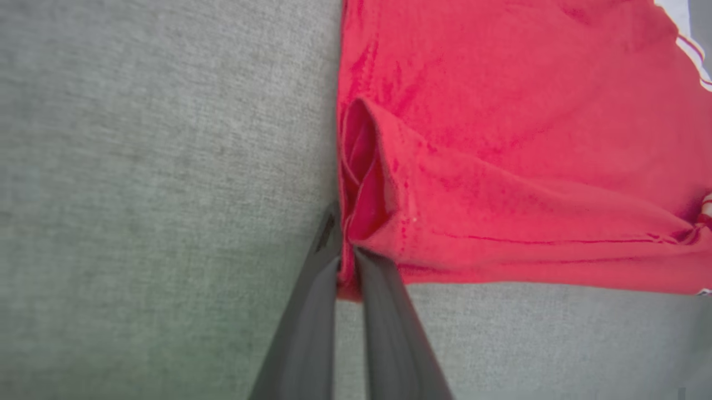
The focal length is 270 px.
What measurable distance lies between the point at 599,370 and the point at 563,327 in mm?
52

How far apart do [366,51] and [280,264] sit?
0.09 metres

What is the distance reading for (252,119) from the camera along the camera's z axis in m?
0.09

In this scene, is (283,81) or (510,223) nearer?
(283,81)

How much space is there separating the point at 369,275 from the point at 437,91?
3.39 inches

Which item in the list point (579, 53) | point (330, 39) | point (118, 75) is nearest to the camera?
point (118, 75)

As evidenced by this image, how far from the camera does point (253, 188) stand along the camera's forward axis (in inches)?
3.57

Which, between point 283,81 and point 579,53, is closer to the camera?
point 283,81

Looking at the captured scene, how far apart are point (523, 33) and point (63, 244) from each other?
0.21 metres

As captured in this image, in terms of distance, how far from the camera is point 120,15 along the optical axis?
0.08 meters

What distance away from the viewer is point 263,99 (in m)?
0.09

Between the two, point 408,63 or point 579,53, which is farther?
point 579,53

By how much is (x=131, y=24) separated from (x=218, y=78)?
3.0cm

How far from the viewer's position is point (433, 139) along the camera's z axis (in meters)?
0.12

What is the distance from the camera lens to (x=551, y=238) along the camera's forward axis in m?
0.14

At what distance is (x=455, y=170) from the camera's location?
0.373 ft

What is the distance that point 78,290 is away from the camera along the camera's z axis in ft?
0.25

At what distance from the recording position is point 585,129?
0.15m

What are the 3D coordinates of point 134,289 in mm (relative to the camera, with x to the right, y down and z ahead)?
(-67, 30, 80)

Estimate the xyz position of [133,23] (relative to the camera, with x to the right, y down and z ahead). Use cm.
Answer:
(-6.9, -5.2, 8.1)

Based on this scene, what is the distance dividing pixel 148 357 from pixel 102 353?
0.01m

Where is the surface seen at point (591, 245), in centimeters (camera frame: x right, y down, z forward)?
(13.0, 3.0, 14.4)

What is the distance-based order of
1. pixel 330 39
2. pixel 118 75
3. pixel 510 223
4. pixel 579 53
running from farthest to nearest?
1. pixel 579 53
2. pixel 510 223
3. pixel 330 39
4. pixel 118 75
